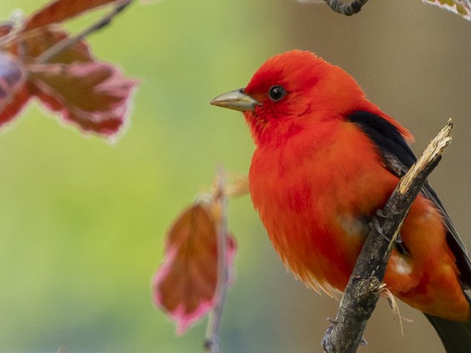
(1) Give me the width of the reddish leaf at pixel column 191, row 266, please. In metres, please.
Solution: 0.03 metres
(2) For this image, determine the depth of the red bird. In metres, please.
Solution: 0.58 metres
